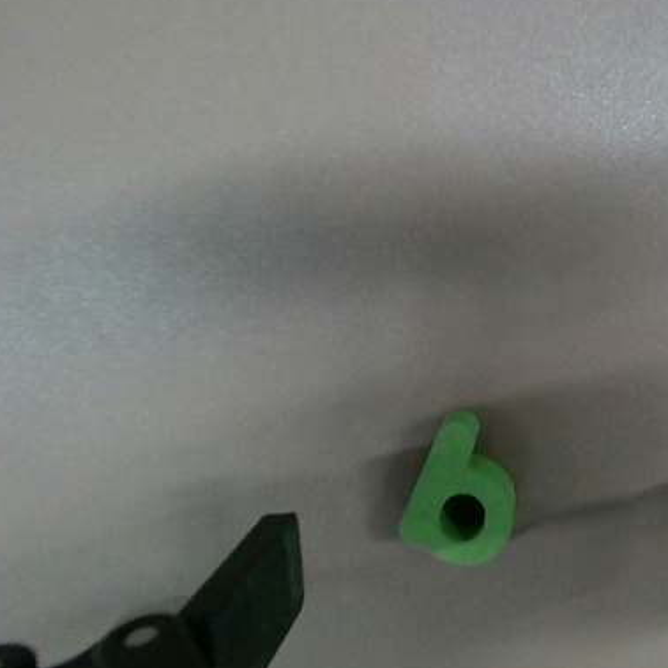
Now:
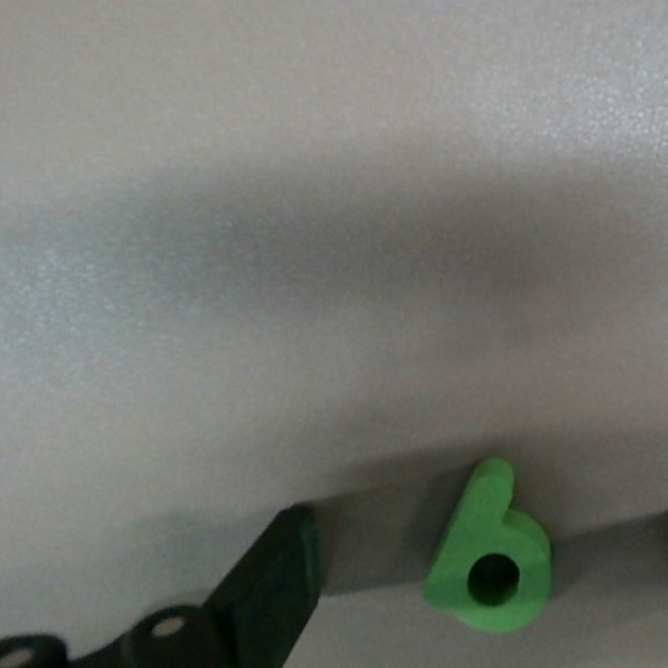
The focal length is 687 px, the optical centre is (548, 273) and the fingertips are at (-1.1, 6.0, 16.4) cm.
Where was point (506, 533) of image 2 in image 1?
[472, 476]
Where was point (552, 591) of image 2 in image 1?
[515, 527]
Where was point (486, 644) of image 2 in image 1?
[459, 576]
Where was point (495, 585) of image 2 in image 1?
[464, 523]
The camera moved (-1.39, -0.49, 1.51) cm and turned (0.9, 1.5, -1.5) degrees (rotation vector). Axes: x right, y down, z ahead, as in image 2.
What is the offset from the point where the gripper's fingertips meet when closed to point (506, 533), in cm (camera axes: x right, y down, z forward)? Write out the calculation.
In image 1: (472, 476)
Lens distortion: small
With the camera's turn undone = (472, 476) rotated by (-0.9, -1.5, 1.5) degrees = (448, 486)
Parallax in x = 448 - 506 = -58 px
Pixels from centre = 448 - 548 = -100 px
Depth = (focal length · move right - pixels from centre · move ahead) / parallax = (687 · (-1.39) - (-100) · 1.51) / (-58) = (-954.93 - (-151)) / (-58) = -803.93 / (-58) = 13.9 cm
Right of the camera = (x - centre x) · depth / focal length = (506 - 548) · 13.9 / 687 = -0.8 cm
Down from the camera = (y - centre y) · depth / focal length = (533 - 273) · 13.9 / 687 = 5.3 cm
Offset = (right, down, depth) - fingertips = (-0.8, 5.3, 13.9) - (-1.1, 6.0, 16.4) = (0.3, -0.7, -2.5) cm
Between the fingers? yes
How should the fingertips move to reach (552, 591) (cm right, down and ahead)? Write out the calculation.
In image 1: (515, 527)
Lens distortion: small
With the camera's turn undone = (515, 527) rotated by (-0.9, -1.5, 1.5) degrees = (490, 539)
Parallax in x = 490 - 552 = -62 px
Pixels from centre = 490 - 548 = -58 px
Depth = (focal length · move right - pixels from centre · move ahead) / parallax = (687 · (-1.39) - (-58) · 1.51) / (-62) = (-954.93 - (-87.58)) / (-62) = -867.35 / (-62) = 14.0 cm
Right of the camera = (x - centre x) · depth / focal length = (552 - 548) · 14.0 / 687 = 0.1 cm
Down from the camera = (y - centre y) · depth / focal length = (591 - 273) · 14.0 / 687 = 6.5 cm
Offset = (right, down, depth) - fingertips = (0.1, 6.5, 14.0) - (-1.1, 6.0, 16.4) = (1.2, 0.5, -2.4) cm
Between the fingers? yes
